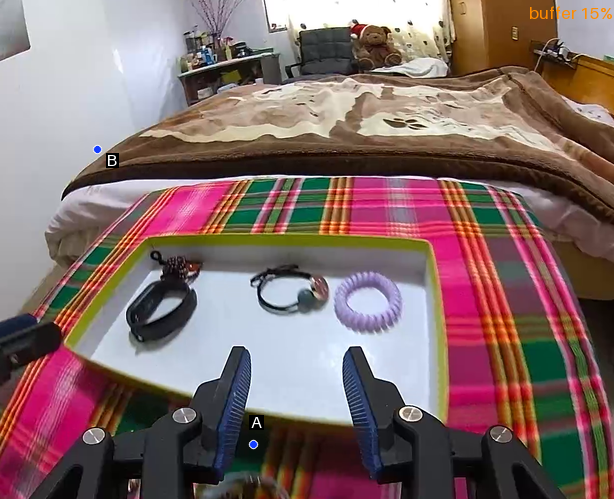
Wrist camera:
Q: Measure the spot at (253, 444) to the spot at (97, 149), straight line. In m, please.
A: Looks like 1.846 metres.
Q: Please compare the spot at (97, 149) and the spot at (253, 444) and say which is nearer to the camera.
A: The spot at (253, 444), by the look of it.
